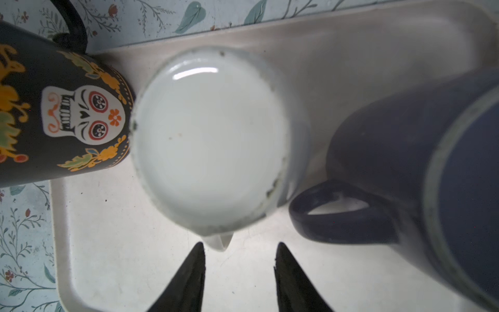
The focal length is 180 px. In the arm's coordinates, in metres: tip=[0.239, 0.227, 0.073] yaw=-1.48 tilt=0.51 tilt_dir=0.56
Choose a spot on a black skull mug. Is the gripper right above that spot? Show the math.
Black skull mug: pixel (67, 116)
Going straight down, the gripper lands at: (255, 211)
Gap right in the picture ~ -0.116 m
Gap up in the picture ~ 0.074 m
Picture right, in the arm's axes = (cos(yaw), sin(yaw)) = (cos(-1.48), sin(-1.48)) = (0.091, -0.996)
Picture up, in the arm's axes = (-sin(yaw), cos(yaw)) = (0.996, 0.091)
Move = gap right * picture right + gap up * picture up = -0.116 * (0.091, -0.996) + 0.074 * (0.996, 0.091) = (0.063, 0.122) m
New position = tip + move = (0.239, 0.227) + (0.063, 0.122) = (0.302, 0.349) m
Distance to move = sqrt(0.063**2 + 0.122**2) = 0.137 m
Lined up (within 0.02 m)? 0.137 >= 0.02, so no
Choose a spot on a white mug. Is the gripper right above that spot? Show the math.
White mug: pixel (208, 140)
Going straight down, the gripper lands at: (255, 211)
Gap right in the picture ~ 0.000 m
Gap up in the picture ~ 0.055 m
Picture right, in the arm's axes = (cos(yaw), sin(yaw)) = (cos(-1.48), sin(-1.48)) = (0.091, -0.996)
Picture up, in the arm's axes = (-sin(yaw), cos(yaw)) = (0.996, 0.091)
Move = gap right * picture right + gap up * picture up = 0.000 * (0.091, -0.996) + 0.055 * (0.996, 0.091) = (0.055, 0.005) m
New position = tip + move = (0.239, 0.227) + (0.055, 0.005) = (0.294, 0.232) m
Distance to move = sqrt(0.055**2 + 0.005**2) = 0.055 m
Lined up (within 0.02 m)? 0.055 >= 0.02, so no
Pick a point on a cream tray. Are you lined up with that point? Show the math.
Cream tray: pixel (108, 243)
Going straight down, the gripper lands at: (255, 211)
Gap right in the picture ~ -0.165 m
Gap up in the picture ~ -0.044 m
Picture right, in the arm's axes = (cos(yaw), sin(yaw)) = (cos(-1.48), sin(-1.48)) = (0.091, -0.996)
Picture up, in the arm's axes = (-sin(yaw), cos(yaw)) = (0.996, 0.091)
Move = gap right * picture right + gap up * picture up = -0.165 * (0.091, -0.996) + (-0.044) * (0.996, 0.091) = (-0.059, 0.160) m
New position = tip + move = (0.239, 0.227) + (-0.059, 0.160) = (0.180, 0.387) m
Distance to move = sqrt((-0.059)**2 + 0.160**2) = 0.171 m
Lined up (within 0.02 m)? 0.171 >= 0.02, so no
